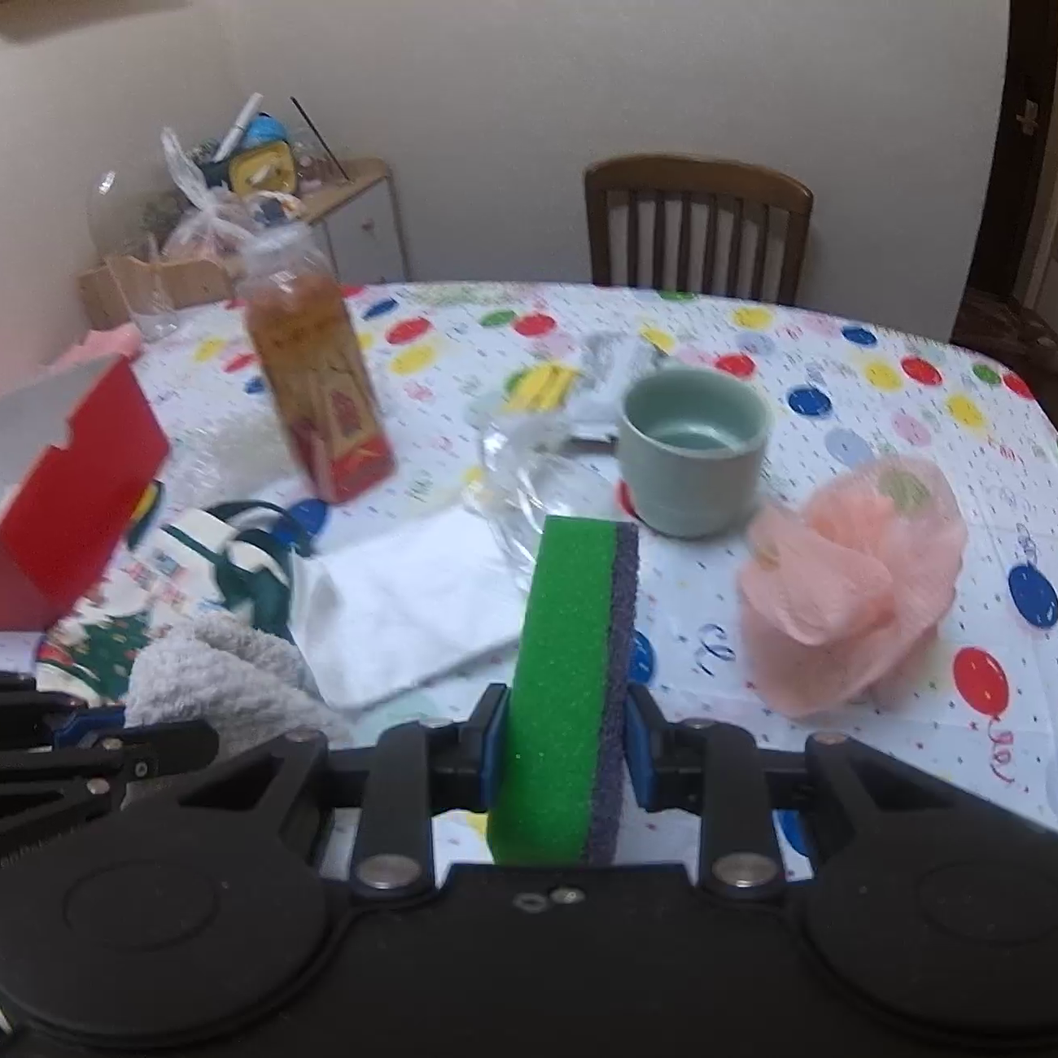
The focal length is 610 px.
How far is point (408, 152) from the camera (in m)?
1.073
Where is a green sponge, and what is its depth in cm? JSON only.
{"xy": [563, 747], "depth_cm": 13.2}
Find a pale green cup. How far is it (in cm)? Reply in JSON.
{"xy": [694, 431], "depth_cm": 38.5}
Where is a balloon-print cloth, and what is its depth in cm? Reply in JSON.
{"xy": [1042, 699], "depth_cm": 27.1}
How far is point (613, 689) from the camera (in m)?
0.142
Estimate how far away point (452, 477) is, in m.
0.416
